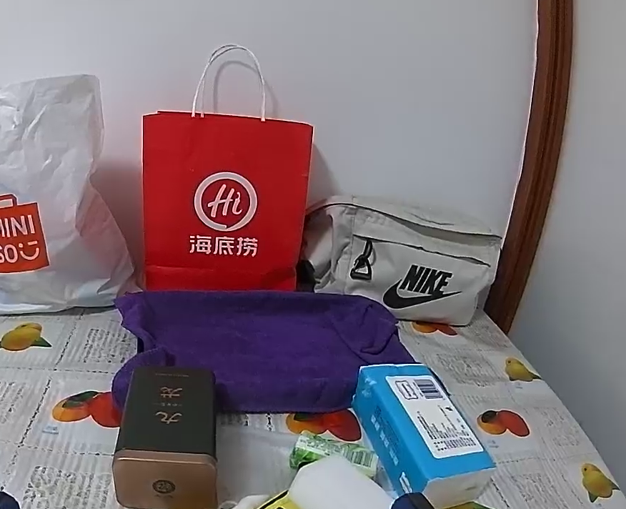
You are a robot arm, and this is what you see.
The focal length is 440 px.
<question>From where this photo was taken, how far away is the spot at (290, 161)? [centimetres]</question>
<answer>60.0 centimeters</answer>
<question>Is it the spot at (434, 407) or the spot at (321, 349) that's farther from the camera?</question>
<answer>the spot at (321, 349)</answer>
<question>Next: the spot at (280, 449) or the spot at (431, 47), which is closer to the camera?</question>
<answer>the spot at (280, 449)</answer>
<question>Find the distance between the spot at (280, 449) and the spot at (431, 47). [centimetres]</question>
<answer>70.7 centimeters</answer>
